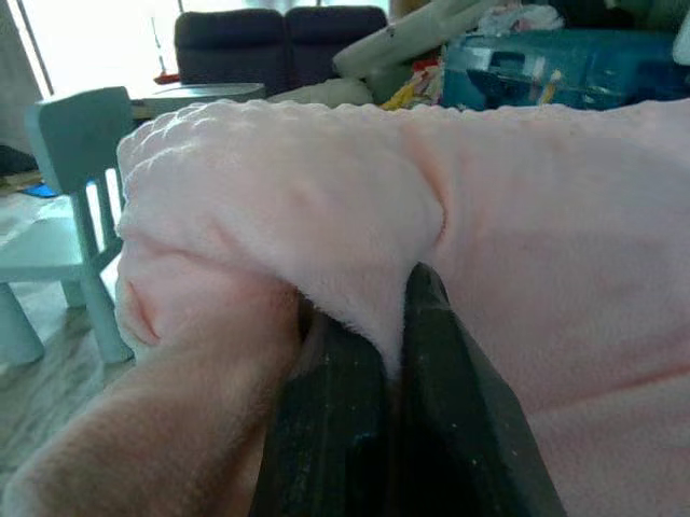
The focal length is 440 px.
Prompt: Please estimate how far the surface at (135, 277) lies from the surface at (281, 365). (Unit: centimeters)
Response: 4.8 centimetres

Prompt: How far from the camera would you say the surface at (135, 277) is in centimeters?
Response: 10.2 centimetres

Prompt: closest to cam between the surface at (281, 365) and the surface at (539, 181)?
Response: the surface at (281, 365)

